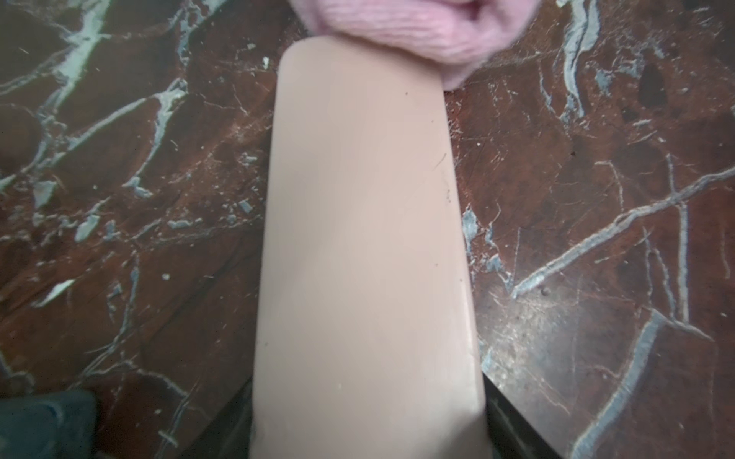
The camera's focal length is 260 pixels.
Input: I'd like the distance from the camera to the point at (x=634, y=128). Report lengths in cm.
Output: 13 centimetres.
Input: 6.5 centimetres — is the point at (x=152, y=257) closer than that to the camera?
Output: Nope
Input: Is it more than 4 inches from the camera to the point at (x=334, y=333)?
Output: Nope
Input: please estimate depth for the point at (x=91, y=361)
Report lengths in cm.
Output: I'd estimate 11 centimetres.
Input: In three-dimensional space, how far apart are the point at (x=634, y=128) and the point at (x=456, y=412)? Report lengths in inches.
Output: They're about 6 inches apart.
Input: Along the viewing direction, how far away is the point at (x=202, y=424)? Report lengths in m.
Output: About 0.10 metres from the camera.
